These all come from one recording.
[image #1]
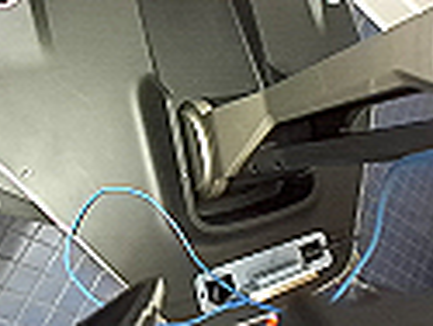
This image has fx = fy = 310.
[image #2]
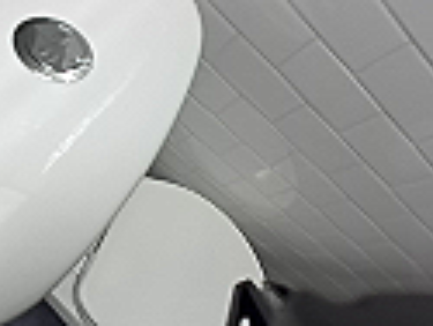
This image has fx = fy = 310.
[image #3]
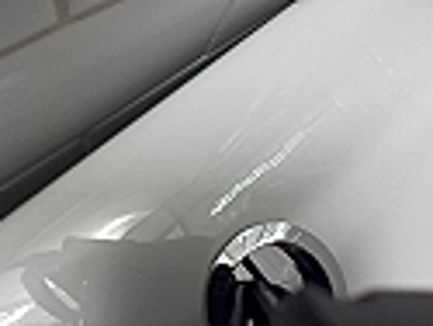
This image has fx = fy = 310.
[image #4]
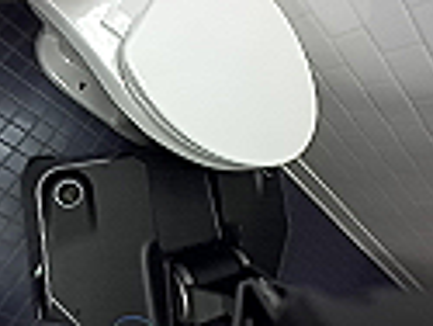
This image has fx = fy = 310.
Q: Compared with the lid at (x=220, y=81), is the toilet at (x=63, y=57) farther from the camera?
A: yes
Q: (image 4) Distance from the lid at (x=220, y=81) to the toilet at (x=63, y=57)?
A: The toilet at (x=63, y=57) and the lid at (x=220, y=81) are 20.3 inches apart.
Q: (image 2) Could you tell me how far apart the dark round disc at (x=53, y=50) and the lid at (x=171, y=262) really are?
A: From the dark round disc at (x=53, y=50) to the lid at (x=171, y=262) it is 19.6 inches.
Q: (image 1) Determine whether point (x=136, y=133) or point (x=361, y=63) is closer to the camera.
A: Out of point (x=136, y=133) and point (x=361, y=63), closest to the camera is point (x=361, y=63).
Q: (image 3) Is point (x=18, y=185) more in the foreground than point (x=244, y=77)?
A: yes
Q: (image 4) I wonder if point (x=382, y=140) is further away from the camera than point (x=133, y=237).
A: yes
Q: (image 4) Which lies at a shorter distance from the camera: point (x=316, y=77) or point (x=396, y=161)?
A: Of point (x=396, y=161) and point (x=316, y=77), the one nearer the lens is point (x=316, y=77).
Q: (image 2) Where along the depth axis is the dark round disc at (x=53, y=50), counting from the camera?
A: The dark round disc at (x=53, y=50) sits 9.7 inches from the camera.
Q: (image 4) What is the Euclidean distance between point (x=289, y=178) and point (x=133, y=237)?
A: A string stretched from point (x=289, y=178) to point (x=133, y=237) would measure 34.0 inches.
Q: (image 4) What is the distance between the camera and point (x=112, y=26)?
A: As far as I can tell, point (x=112, y=26) is 19.4 inches from the camera.
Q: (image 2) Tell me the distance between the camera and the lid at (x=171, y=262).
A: The scene depth at the lid at (x=171, y=262) is 25.3 inches.
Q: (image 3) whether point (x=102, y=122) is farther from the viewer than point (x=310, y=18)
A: no
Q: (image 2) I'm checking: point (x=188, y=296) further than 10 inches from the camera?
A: yes
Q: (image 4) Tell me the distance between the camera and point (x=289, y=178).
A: Relative to the camera, point (x=289, y=178) sits at a depth of 53.6 inches.
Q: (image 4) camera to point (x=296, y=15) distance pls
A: The camera is separated from point (x=296, y=15) by 27.5 inches.
